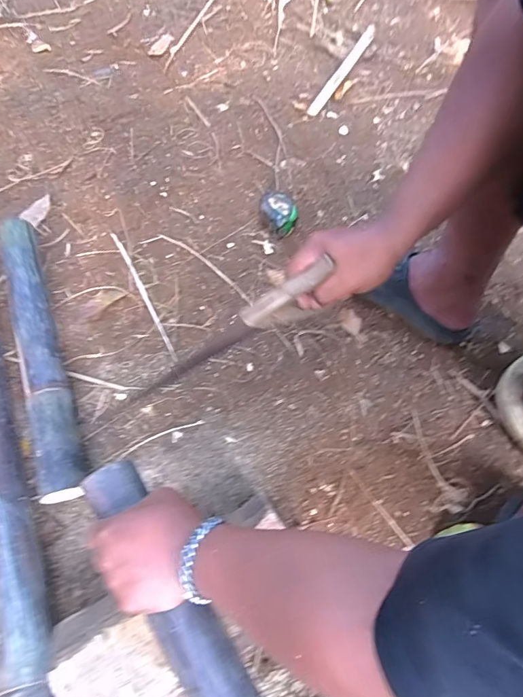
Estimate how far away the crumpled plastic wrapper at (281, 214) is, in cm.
82.7
